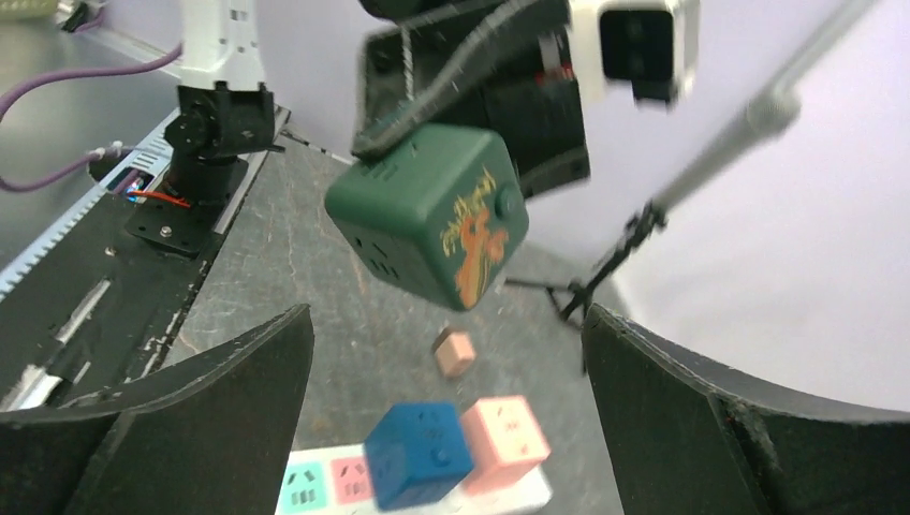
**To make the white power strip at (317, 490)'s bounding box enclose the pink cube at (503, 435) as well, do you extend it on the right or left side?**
right

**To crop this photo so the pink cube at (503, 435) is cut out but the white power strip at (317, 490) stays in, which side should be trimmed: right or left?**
right

